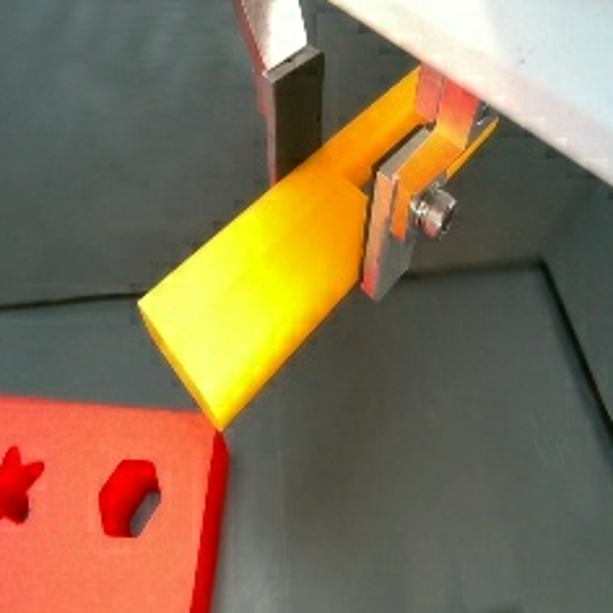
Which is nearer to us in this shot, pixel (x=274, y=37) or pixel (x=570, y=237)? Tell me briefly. Pixel (x=274, y=37), I think.
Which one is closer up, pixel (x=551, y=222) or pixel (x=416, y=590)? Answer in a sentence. Pixel (x=416, y=590) is closer.
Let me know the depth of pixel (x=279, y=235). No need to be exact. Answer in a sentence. The camera is 143 millimetres from pixel (x=279, y=235).
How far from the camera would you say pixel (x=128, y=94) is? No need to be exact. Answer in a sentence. It's roughly 317 millimetres from the lens.
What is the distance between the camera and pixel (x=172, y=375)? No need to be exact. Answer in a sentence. Its depth is about 320 millimetres.
